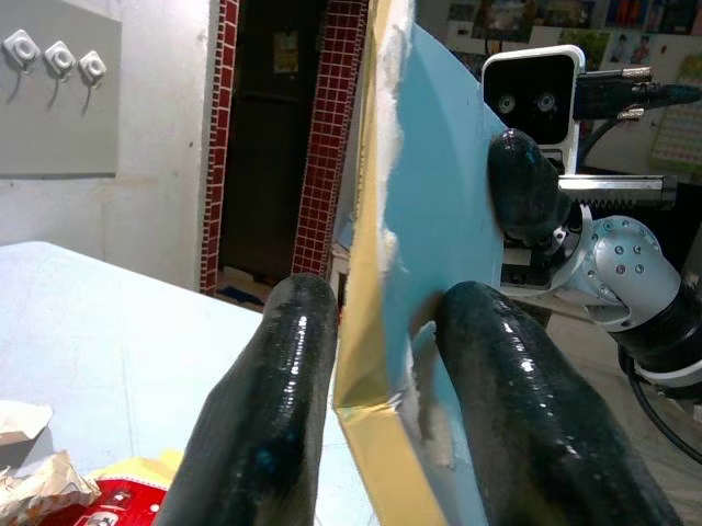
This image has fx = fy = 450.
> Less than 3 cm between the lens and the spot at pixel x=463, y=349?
No.
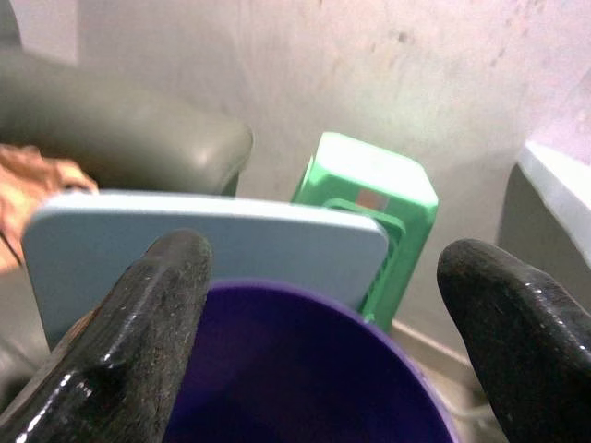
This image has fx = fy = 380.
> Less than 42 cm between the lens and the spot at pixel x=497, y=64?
No.
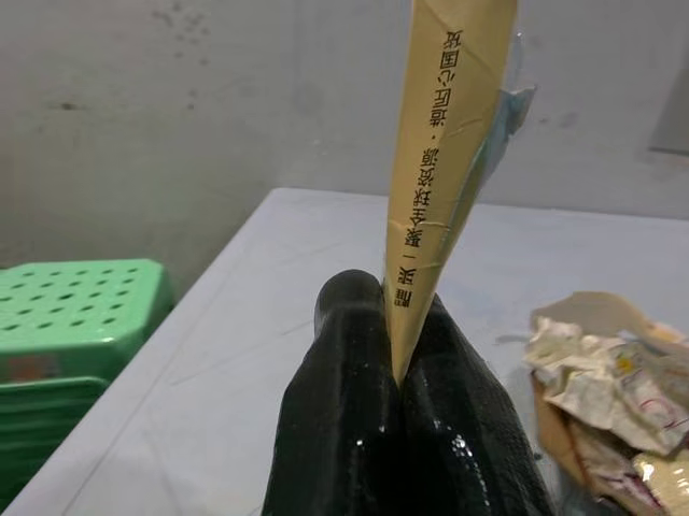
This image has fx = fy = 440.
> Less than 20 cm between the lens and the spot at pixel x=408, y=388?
Yes.
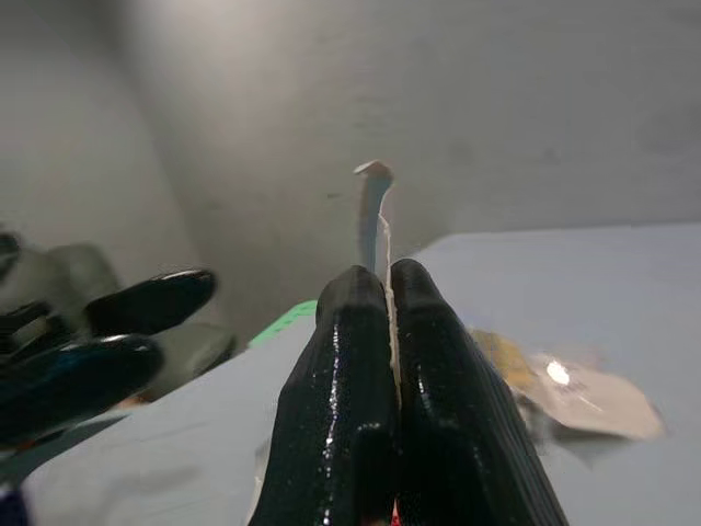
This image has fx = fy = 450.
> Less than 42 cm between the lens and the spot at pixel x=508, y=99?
No.
